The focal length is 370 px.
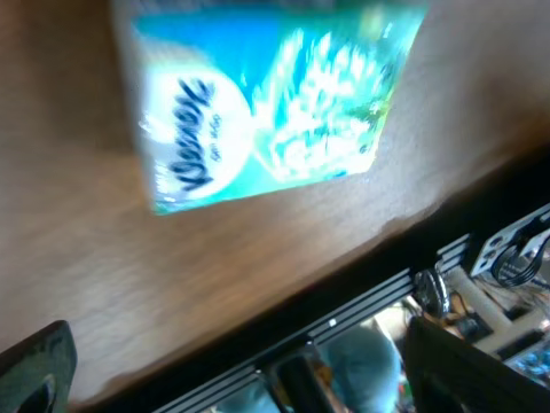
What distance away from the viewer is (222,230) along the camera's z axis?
6.44 inches

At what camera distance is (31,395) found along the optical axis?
0.073m

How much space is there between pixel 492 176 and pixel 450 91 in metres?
0.113

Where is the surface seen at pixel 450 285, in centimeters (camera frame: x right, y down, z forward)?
(13.4, 6.0, 29.6)

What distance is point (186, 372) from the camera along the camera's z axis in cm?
24.8

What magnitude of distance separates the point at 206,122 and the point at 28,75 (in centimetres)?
4.5

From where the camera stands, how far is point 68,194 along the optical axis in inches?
4.45

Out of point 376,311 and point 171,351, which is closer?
point 171,351

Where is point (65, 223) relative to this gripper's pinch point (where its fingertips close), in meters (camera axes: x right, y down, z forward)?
(-0.061, -0.028, 0.025)

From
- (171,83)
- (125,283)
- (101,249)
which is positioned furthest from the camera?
(125,283)

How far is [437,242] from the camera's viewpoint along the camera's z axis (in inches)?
10.30

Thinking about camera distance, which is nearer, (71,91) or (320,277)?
(71,91)

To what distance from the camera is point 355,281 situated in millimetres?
262

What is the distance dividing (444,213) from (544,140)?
0.075 meters

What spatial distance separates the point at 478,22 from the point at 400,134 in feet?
0.164

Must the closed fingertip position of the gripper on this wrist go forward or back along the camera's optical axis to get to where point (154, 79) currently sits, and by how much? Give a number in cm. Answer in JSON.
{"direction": "back", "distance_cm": 2.3}

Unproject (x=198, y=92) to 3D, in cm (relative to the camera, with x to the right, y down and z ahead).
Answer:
(-1.6, -2.4, 7.8)

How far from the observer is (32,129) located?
9.3 cm

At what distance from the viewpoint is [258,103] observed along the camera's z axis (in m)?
0.088

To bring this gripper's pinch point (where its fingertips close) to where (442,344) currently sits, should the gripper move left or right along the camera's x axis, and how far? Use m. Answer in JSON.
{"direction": "right", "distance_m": 0.045}

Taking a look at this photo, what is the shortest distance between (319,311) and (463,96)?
0.513 ft

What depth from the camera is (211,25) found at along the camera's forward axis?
7.0 centimetres

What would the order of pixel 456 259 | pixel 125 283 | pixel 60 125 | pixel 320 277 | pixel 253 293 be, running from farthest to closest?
pixel 456 259, pixel 320 277, pixel 253 293, pixel 125 283, pixel 60 125

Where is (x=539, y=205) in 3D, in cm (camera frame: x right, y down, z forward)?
(17.2, 0.0, 25.8)

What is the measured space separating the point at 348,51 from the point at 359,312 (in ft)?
0.725

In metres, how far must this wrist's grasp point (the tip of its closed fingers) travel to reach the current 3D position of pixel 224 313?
0.133

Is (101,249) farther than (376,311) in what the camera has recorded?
No
